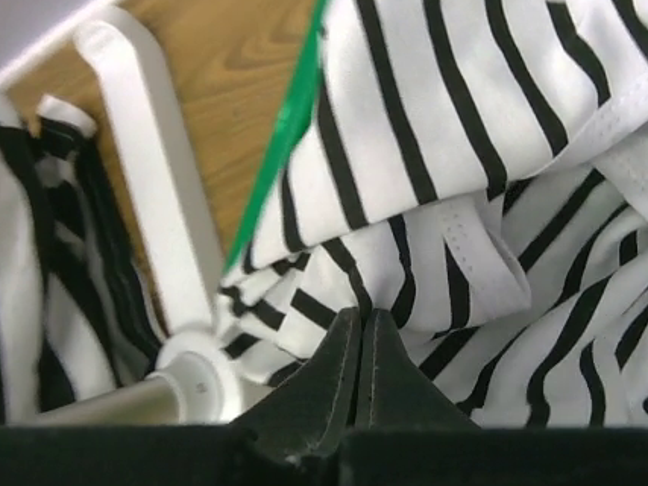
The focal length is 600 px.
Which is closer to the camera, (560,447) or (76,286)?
(560,447)

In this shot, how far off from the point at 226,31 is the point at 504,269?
19.0 centimetres

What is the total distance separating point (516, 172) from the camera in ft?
0.508

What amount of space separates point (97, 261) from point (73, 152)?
6.1 cm

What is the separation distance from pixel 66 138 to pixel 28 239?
0.077m

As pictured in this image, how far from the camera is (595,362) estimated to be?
0.173 m

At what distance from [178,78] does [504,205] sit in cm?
19.3

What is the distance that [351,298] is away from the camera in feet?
0.547

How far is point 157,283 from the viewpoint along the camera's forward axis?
0.974 feet

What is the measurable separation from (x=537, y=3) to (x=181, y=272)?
20.0 cm

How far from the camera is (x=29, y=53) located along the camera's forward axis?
1.220 ft

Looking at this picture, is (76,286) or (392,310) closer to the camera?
(392,310)

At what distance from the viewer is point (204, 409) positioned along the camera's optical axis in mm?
261

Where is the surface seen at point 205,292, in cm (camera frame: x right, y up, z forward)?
(-5.4, -2.3, 28.3)

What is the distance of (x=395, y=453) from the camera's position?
0.107 ft

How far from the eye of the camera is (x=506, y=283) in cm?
16.2

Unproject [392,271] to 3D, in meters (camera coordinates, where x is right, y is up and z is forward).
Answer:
(0.019, -0.008, 0.162)

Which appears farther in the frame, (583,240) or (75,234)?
(75,234)

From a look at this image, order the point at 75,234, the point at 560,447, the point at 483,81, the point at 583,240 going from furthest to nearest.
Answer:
the point at 75,234 → the point at 583,240 → the point at 483,81 → the point at 560,447

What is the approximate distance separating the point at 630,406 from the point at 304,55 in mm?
147

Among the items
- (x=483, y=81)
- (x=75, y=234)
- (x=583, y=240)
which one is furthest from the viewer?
(x=75, y=234)

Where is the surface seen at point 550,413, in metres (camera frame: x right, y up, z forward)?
(0.069, -0.052, 0.176)

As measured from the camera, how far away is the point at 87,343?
0.296 m
